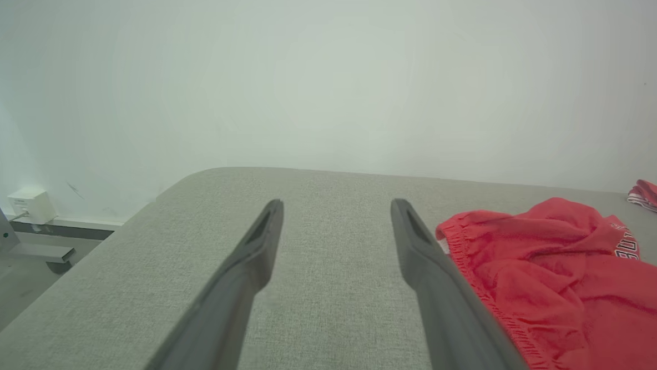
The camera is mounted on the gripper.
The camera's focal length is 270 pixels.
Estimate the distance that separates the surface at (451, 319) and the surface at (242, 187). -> roughly 41.5 cm
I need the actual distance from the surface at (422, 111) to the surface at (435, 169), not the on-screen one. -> roughly 15.0 cm
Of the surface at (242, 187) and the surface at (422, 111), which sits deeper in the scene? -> the surface at (422, 111)
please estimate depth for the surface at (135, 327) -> roughly 21.7 cm
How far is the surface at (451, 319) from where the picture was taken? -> roughly 6.3 cm
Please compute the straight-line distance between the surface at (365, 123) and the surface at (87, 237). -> roughly 90.1 cm
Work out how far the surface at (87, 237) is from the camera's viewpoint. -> roughly 80.6 cm
